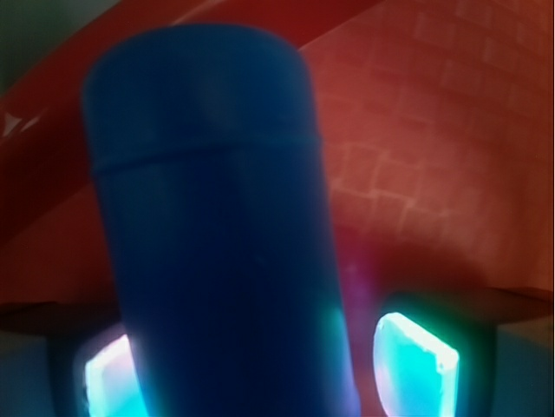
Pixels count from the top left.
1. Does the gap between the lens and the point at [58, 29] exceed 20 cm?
no
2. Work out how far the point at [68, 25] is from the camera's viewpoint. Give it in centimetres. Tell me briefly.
7.4 cm or so.
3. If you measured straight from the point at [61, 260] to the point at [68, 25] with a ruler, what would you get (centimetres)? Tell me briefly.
Somewhere around 6.7 cm.
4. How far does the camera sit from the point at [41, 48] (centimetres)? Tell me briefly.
7.5 cm or so.
